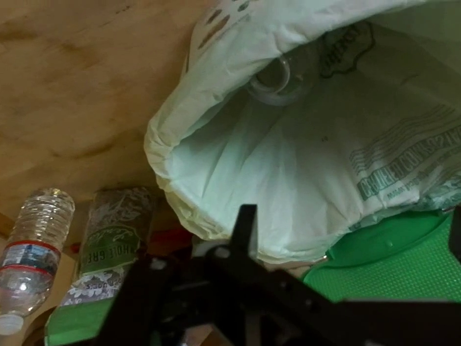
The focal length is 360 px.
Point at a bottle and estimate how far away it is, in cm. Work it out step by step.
Position in the image: (25, 269)
Endpoints: (4, 334), (53, 188)
Size in pixels = sqrt((53 - 4)**2 + (334 - 188)**2) = 154 px
True size ~ 19.5 cm
Depth = focal length * true size / size in pixels = 360 * 19.5 / 154 = 45.6 cm
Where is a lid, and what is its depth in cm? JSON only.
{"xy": [8, 322], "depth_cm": 40.8}
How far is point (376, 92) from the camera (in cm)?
34.5
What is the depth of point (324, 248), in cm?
34.2
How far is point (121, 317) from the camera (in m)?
0.087
